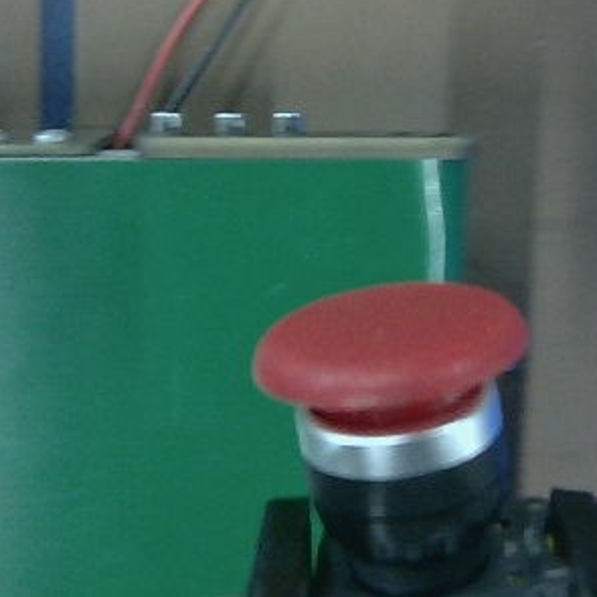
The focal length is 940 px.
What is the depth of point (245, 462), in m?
0.235
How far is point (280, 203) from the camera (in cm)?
22.7
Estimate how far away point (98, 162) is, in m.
0.220
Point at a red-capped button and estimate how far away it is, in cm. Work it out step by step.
Pixel: (383, 357)
Edges: (255, 378), (527, 336)
Apparent size = sqrt((527 - 255)**2 + (378 - 336)**2) = 275 px
Real size ~ 4.2 cm
Distance from the camera = focal length * real size / apparent size = 940 * 4.2 / 275 = 14.4 cm
